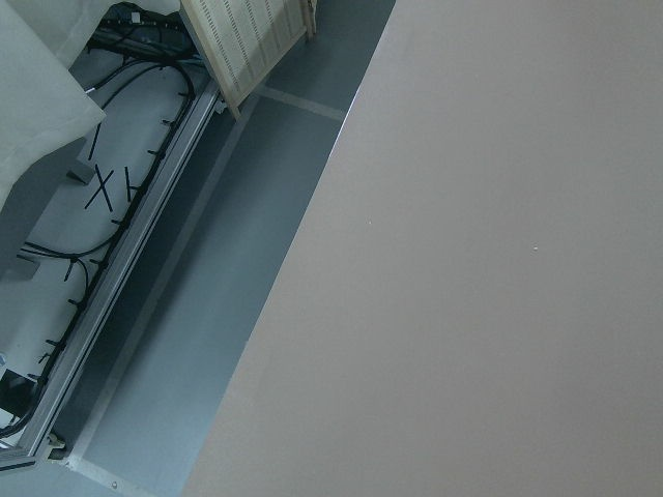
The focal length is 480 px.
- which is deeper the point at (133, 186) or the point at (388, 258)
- The point at (133, 186)
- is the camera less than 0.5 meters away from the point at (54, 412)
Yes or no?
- No
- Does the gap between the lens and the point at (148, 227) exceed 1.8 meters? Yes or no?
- No
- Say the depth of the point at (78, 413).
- Around 1.3 meters
